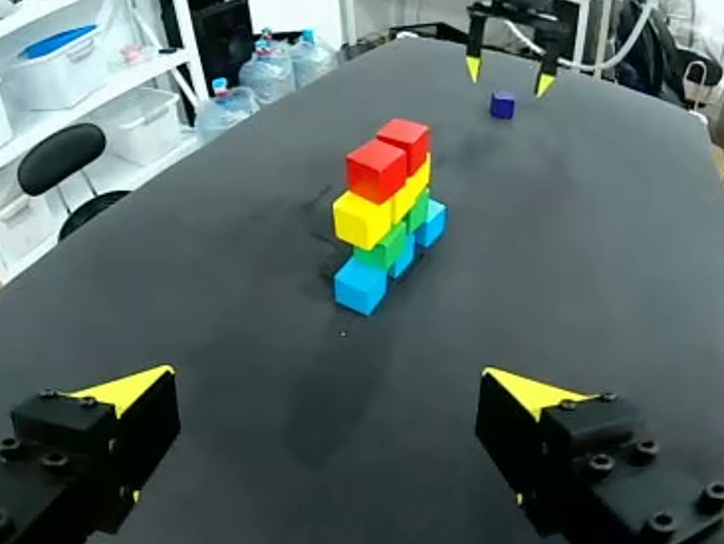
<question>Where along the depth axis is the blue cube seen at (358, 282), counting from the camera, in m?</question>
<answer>0.312</answer>
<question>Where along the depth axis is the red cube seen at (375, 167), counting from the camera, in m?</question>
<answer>0.273</answer>
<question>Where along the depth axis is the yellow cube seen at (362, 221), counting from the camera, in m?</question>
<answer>0.283</answer>
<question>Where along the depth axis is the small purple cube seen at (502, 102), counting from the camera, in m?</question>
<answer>0.537</answer>
